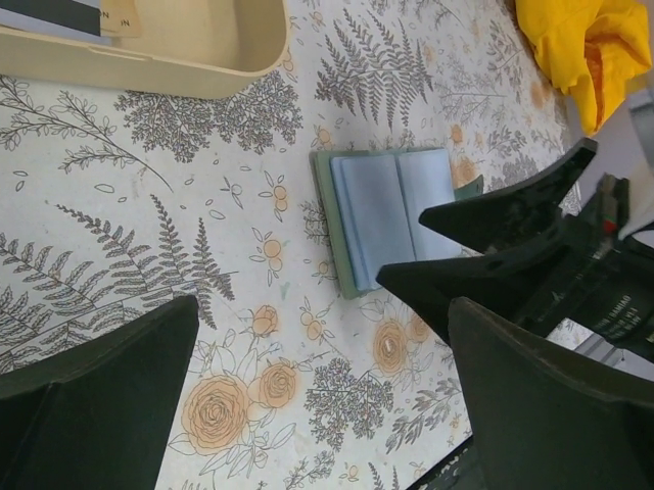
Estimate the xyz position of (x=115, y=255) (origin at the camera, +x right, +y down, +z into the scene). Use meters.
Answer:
(-0.101, 0.005, 0.210)

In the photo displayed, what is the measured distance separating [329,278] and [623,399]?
239mm

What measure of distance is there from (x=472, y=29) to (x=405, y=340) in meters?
0.358

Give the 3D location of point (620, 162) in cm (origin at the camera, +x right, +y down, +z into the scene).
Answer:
(45.0, -12.6, 66.4)

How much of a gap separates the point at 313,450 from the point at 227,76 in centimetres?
22.5

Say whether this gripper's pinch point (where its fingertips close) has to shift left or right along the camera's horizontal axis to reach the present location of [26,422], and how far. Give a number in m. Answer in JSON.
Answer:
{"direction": "left", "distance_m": 0.044}

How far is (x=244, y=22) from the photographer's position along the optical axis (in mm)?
268

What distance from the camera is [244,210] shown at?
0.261m

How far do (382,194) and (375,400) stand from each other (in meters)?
0.151

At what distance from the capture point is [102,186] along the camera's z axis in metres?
0.210

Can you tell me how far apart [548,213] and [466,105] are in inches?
8.29

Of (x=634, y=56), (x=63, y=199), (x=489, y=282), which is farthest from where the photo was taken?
(x=634, y=56)

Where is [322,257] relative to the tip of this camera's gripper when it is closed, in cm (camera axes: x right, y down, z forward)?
(-0.2, -1.2, 14.9)

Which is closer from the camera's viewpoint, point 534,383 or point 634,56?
point 534,383

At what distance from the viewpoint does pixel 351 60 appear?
341mm

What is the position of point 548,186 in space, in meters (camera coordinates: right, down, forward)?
(0.141, -0.037, 0.277)

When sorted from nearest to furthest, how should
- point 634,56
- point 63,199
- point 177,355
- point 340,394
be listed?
point 177,355 → point 63,199 → point 340,394 → point 634,56

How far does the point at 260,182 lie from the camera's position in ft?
0.888

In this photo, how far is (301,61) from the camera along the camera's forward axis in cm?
30.5

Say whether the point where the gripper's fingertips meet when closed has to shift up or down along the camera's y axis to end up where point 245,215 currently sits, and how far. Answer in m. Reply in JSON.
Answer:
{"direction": "up", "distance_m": 0.037}

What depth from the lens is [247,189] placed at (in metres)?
0.264

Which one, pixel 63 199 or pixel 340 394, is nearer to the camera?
pixel 63 199

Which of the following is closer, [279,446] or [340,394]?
[279,446]

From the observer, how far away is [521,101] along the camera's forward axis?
0.551 metres

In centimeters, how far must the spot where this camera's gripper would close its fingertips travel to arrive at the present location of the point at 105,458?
7.8

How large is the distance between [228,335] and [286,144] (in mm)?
127

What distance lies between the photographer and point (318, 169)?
299 mm
